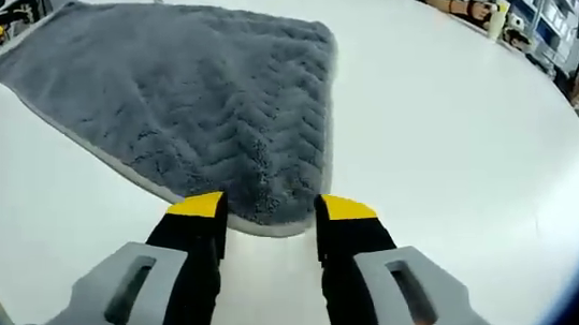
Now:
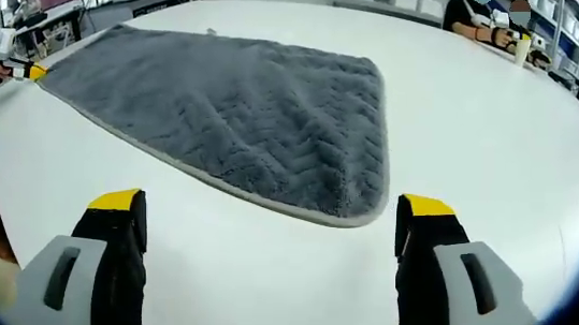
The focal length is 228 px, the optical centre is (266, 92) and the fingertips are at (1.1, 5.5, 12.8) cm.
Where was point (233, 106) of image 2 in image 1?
[156, 81]
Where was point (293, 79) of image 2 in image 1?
[227, 46]
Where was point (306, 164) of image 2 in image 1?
[224, 153]
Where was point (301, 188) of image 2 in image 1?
[216, 183]
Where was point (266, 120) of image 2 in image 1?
[188, 96]
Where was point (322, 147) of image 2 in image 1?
[242, 130]
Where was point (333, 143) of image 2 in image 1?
[254, 125]
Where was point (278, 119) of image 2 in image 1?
[201, 95]
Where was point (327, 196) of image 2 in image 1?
[244, 197]
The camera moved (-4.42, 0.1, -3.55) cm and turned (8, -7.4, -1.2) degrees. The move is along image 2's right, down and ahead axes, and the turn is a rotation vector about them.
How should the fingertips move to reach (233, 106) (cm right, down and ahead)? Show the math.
In image 1: (156, 81)
Lens distortion: too large to triangulate
Depth by eye ~ 25.4 cm
Right of the camera = (x - centre x) * depth / focal length = (233 - 266) * 25.4 / 228 = -3.7 cm
Down from the camera = (y - centre y) * depth / focal length = (106 - 92) * 25.4 / 228 = 1.6 cm
Offset = (right, down, depth) - fingertips = (-3.7, 1.6, 25.4) - (1.1, 5.5, 12.8) = (-4.8, -3.9, 12.6) cm
Is that point where the fingertips would close? no
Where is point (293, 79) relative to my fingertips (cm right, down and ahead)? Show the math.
In image 1: (227, 46)
Lens distortion: small
With the camera's turn undone = (227, 46) rotated by (-8, 7.4, 1.2) degrees = (258, 78)
Parallax in x = 258 - 293 = -35 px
Pixels from centre = 258 - 266 = -8 px
Depth = (focal length * move right - pixels from centre * move ahead) / parallax = (228 * (-4.42) - (-8) * (-3.55)) / (-35) = (-1007.76 - 28.4) / (-35) = -1036.16 / (-35) = 29.6 cm
Right of the camera = (x - centre x) * depth / focal length = (293 - 266) * 29.6 / 228 = 3.5 cm
Down from the camera = (y - centre y) * depth / focal length = (79 - 92) * 29.6 / 228 = -1.7 cm
Offset = (right, down, depth) - fingertips = (3.5, -1.7, 29.6) - (1.1, 5.5, 12.8) = (2.4, -7.2, 16.8) cm
Is that point where the fingertips would close? no
